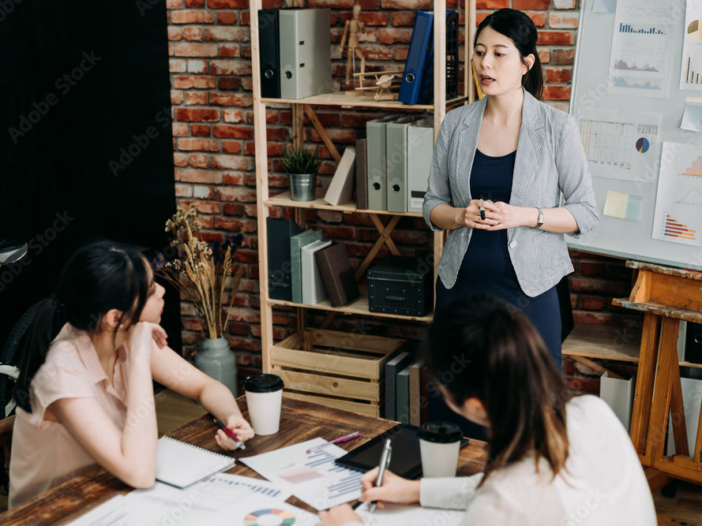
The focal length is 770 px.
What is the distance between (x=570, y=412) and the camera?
1200 mm

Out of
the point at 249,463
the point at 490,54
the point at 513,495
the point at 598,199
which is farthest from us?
the point at 598,199

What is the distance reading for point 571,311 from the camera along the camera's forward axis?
2.91m

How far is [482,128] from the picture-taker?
2.36 metres

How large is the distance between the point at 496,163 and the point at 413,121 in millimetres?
836

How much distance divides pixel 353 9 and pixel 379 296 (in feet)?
3.87

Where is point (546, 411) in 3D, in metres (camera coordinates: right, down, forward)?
(0.27, 0.21, 1.08)

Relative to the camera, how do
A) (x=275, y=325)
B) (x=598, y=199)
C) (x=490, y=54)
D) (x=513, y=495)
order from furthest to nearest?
(x=275, y=325), (x=598, y=199), (x=490, y=54), (x=513, y=495)

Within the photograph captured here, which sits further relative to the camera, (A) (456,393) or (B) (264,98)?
(B) (264,98)

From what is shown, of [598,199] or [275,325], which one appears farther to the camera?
[275,325]

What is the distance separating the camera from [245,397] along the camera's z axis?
1.74 metres

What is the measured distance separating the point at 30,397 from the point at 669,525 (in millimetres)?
2032

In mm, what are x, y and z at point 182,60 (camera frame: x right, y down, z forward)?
(-778, -940, 3586)

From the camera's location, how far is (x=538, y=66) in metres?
2.38

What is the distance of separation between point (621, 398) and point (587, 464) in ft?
6.02

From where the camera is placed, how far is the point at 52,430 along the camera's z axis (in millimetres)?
1605

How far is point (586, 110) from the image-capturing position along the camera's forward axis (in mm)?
2652

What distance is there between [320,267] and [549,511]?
7.18 ft

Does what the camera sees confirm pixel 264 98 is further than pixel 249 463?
Yes

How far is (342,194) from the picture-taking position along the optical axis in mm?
3102

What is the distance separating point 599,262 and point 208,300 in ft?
5.55

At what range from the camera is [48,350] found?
160 cm

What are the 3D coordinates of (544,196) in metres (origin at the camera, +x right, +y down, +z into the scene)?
(0.58, -0.20, 2.29)
